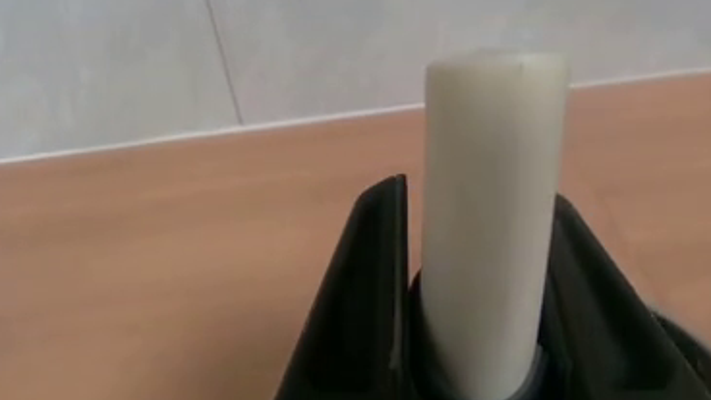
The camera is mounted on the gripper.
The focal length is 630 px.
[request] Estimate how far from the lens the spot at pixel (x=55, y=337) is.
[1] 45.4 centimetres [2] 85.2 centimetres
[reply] 1
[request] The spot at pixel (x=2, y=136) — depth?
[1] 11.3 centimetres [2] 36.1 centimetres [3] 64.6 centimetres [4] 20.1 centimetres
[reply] 3
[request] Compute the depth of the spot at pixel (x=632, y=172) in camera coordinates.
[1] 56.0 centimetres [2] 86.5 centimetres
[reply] 1
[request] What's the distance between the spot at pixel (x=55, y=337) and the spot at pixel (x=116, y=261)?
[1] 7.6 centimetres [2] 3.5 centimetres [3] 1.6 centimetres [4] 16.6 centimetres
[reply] 1
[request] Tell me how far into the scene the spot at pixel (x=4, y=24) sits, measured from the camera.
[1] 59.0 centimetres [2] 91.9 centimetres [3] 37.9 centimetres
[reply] 1
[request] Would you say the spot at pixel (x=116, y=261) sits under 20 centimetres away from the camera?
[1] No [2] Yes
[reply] 1
